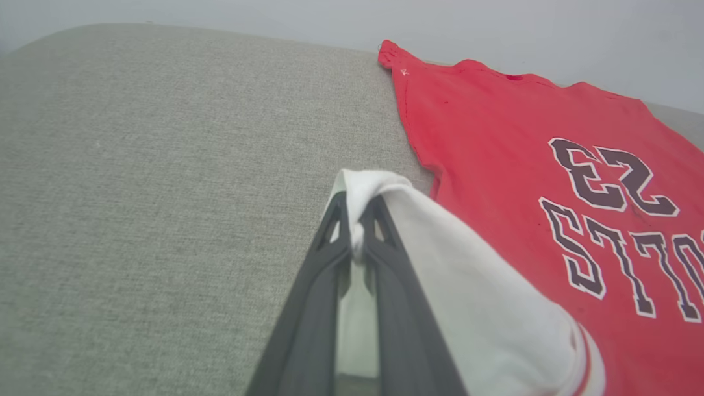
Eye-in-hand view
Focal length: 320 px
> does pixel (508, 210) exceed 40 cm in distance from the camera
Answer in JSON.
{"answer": false}
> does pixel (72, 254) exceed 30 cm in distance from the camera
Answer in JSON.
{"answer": false}
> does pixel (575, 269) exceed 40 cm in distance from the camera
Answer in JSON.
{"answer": false}
